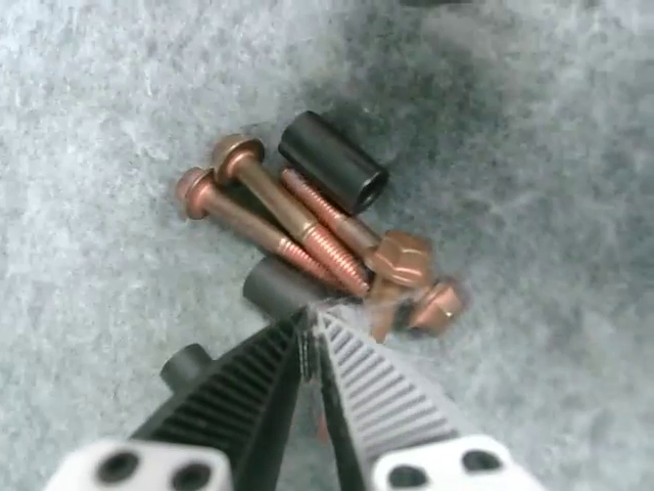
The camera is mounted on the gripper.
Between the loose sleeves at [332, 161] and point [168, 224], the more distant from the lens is point [168, 224].
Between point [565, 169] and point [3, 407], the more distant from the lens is point [3, 407].
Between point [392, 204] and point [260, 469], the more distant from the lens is point [392, 204].
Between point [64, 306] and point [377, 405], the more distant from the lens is point [64, 306].
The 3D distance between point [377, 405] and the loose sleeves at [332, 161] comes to 7.6 centimeters.
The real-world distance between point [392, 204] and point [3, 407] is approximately 20.4 centimeters.
